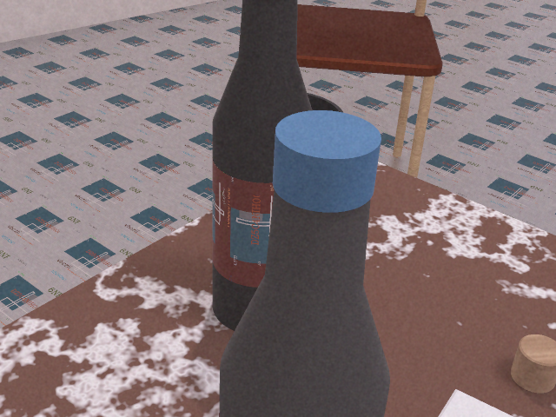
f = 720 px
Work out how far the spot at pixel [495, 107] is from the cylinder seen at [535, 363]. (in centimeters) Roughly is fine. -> about 240 centimetres
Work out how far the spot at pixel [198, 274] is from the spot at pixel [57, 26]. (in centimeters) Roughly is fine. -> about 287 centimetres
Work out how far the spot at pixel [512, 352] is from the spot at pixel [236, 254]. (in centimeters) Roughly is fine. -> about 19 centimetres
